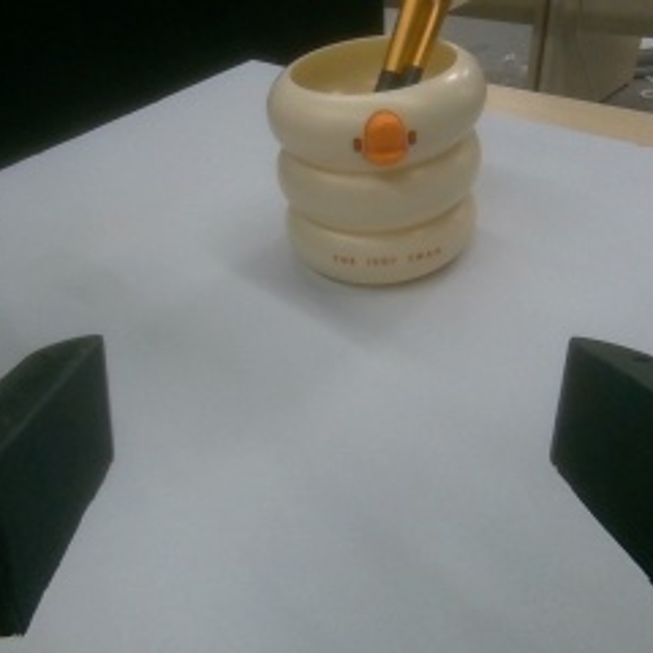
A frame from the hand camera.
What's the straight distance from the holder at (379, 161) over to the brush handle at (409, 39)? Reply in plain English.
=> Somewhere around 8 centimetres.
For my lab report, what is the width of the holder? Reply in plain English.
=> Just about 9 centimetres.
